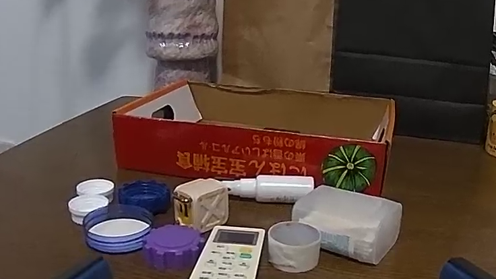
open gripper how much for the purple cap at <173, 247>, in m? About 0.05 m.
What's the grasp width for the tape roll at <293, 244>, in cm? I'd say 4 cm.
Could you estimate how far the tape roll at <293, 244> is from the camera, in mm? Depth: 414 mm.
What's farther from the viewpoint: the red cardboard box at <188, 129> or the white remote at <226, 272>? The red cardboard box, by depth.
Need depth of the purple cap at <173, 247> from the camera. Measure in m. About 0.40 m from the camera.
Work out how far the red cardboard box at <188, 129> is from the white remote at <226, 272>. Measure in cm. Roughly 24 cm.
